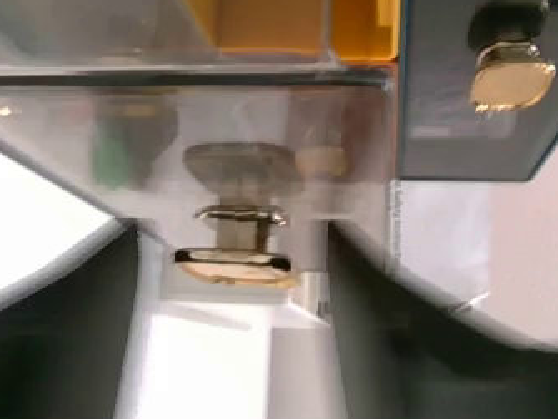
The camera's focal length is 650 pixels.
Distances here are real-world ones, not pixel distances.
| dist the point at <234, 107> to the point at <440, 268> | 60 centimetres |
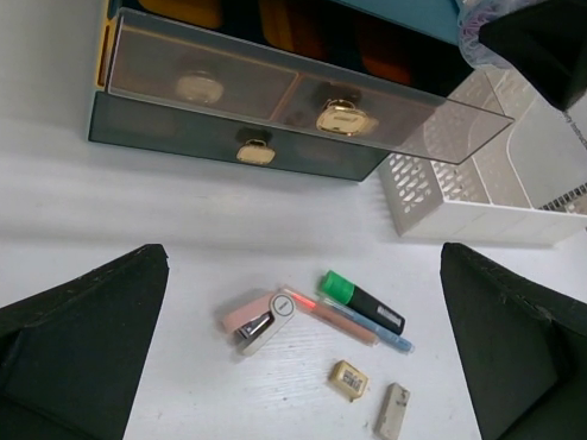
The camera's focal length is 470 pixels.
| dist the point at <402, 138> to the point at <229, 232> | 20 centimetres |
